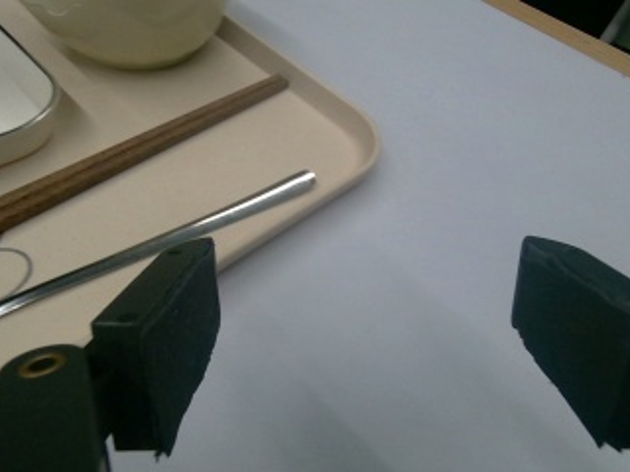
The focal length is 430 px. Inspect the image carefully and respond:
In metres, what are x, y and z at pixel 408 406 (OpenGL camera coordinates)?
(0.032, -0.058, -0.145)

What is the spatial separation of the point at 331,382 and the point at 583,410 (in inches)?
3.42

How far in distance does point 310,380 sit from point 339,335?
0.020 meters

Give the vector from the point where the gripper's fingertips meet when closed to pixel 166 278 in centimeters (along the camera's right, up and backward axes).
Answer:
(-4.0, -0.1, 3.2)

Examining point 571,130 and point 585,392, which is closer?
point 585,392

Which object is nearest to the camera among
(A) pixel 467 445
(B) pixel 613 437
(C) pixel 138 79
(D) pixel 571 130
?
(B) pixel 613 437

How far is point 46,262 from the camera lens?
16.0cm

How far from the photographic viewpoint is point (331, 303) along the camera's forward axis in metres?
0.166

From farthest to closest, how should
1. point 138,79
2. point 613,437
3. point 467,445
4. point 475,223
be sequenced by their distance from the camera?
point 138,79
point 475,223
point 467,445
point 613,437

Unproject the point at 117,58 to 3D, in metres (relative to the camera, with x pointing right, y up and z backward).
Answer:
(-0.100, 0.091, -0.220)

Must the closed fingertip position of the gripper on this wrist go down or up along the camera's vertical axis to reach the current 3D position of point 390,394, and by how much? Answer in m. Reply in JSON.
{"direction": "down", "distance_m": 0.048}

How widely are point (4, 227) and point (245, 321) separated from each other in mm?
99

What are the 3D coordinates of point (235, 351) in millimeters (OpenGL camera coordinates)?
(-28, -40, -150)

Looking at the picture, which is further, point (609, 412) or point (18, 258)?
point (18, 258)

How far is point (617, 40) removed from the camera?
1363mm

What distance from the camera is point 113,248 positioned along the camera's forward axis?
0.549 ft

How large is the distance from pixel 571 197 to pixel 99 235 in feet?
0.752

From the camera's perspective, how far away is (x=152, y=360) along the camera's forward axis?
67 millimetres

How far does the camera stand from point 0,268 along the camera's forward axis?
0.514ft

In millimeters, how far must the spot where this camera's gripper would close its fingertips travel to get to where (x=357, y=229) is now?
80

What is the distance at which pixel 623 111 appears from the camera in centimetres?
28.7

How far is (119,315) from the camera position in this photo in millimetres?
67

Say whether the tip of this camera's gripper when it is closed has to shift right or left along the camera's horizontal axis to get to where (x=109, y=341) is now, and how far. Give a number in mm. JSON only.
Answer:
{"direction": "left", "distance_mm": 43}

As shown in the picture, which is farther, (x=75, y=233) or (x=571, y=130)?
(x=571, y=130)

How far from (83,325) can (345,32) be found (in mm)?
251

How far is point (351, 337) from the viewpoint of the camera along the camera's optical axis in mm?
159
